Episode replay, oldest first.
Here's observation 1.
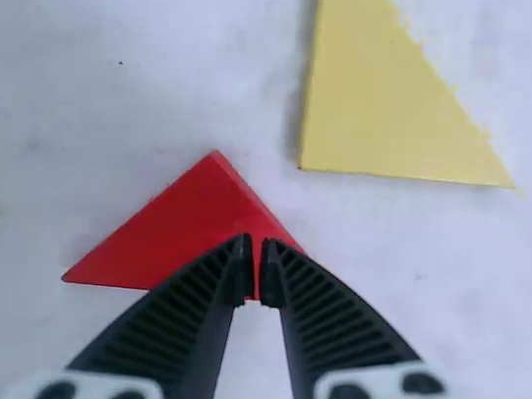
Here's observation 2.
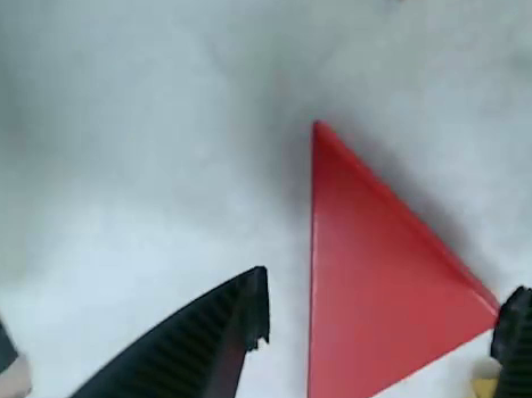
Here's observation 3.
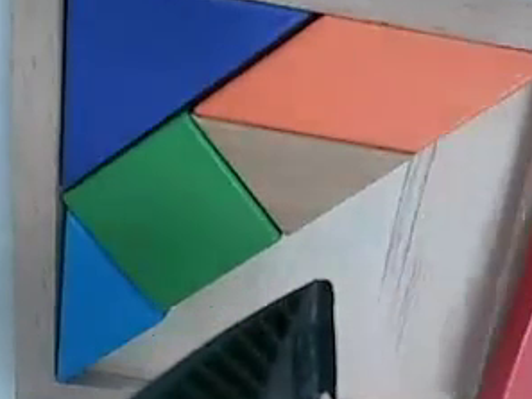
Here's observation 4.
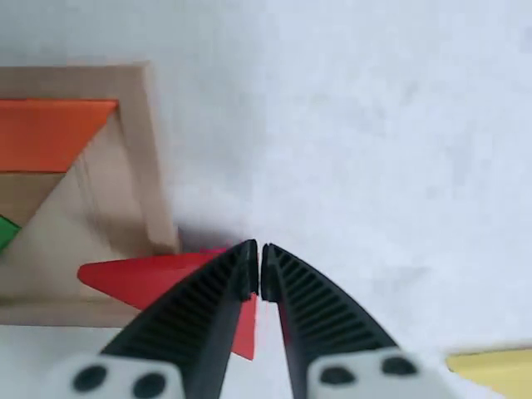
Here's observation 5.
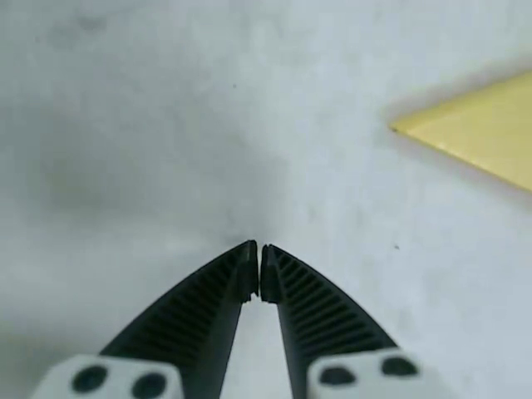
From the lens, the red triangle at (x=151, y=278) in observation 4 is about 14.6 cm away.
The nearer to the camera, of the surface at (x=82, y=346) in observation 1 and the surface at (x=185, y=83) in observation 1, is the surface at (x=185, y=83) in observation 1.
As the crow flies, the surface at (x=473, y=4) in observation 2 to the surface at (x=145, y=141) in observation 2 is 8.2 cm.
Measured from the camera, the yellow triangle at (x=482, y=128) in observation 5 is 10.5 cm away.
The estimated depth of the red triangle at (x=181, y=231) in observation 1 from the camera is 14.4 cm.
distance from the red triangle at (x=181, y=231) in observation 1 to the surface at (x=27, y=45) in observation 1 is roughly 7.4 cm
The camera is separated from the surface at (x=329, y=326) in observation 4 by 9.0 cm.
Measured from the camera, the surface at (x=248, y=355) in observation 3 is 11.3 cm away.
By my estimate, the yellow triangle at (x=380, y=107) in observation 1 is 13.1 cm from the camera.
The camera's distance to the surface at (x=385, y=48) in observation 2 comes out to 11.7 cm.
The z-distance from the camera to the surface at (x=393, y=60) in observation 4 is 11.6 cm.
